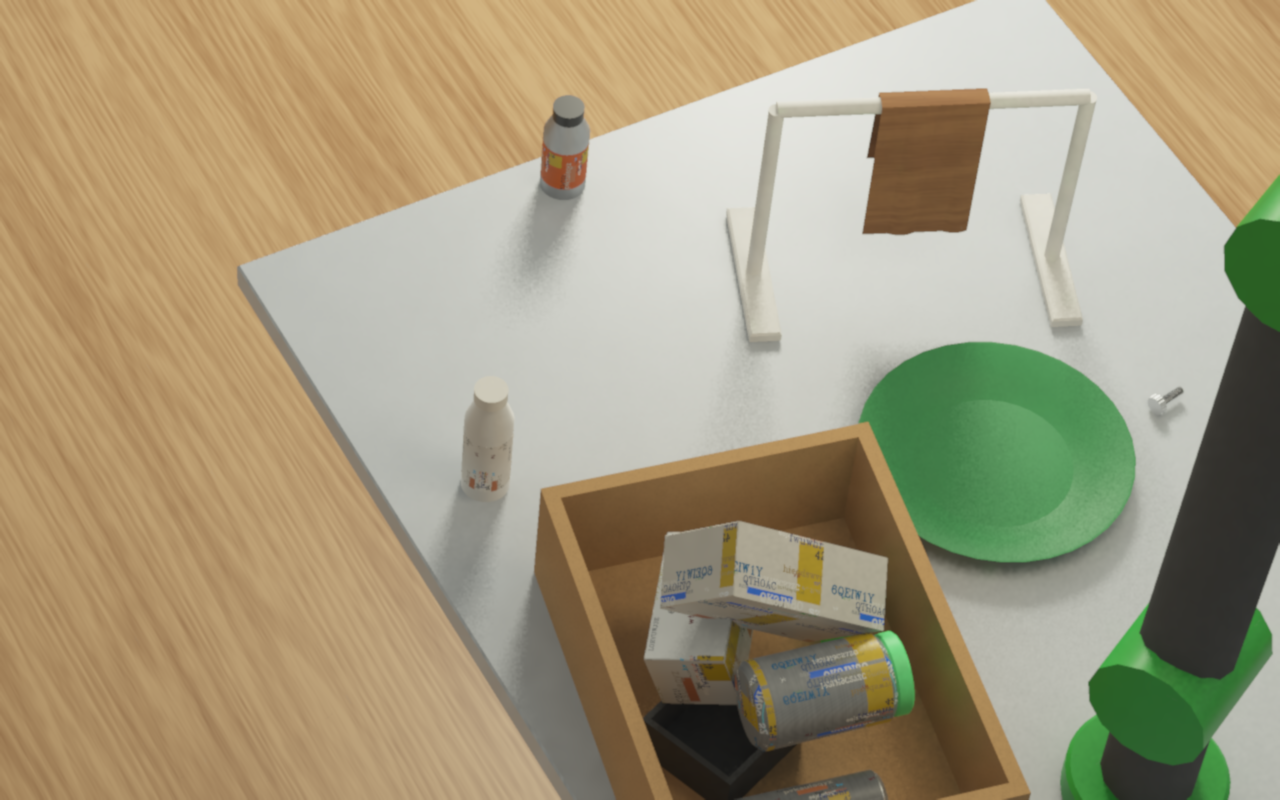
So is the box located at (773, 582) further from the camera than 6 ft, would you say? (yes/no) Yes
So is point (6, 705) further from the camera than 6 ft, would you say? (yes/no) Yes
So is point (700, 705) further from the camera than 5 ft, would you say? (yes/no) Yes
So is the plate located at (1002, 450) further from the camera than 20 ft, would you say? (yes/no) No
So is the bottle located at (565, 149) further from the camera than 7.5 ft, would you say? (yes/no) Yes
